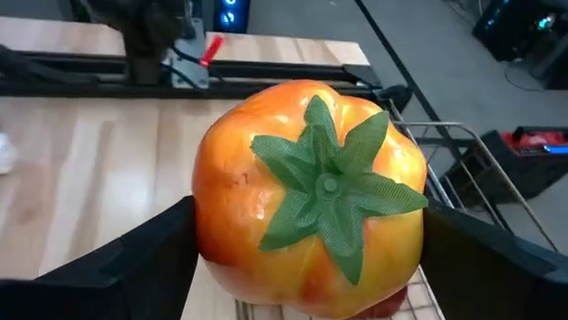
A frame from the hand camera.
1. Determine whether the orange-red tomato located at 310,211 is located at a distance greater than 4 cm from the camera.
Yes.
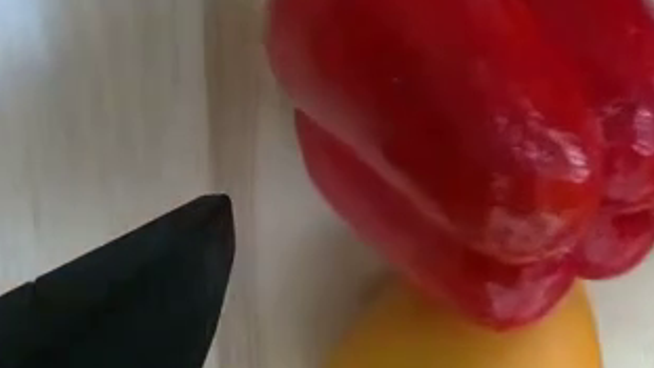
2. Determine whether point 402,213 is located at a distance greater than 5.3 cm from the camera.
Yes.
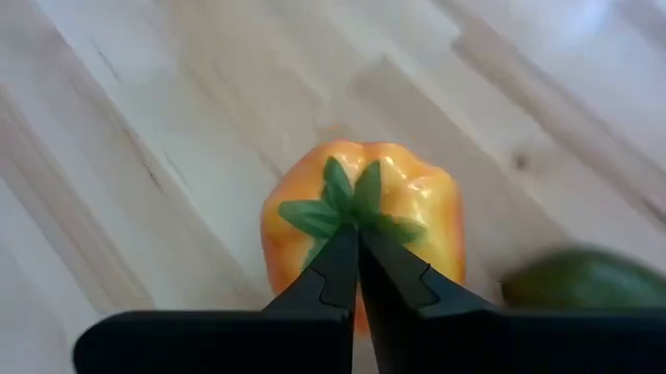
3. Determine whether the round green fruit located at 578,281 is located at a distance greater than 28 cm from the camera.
No.
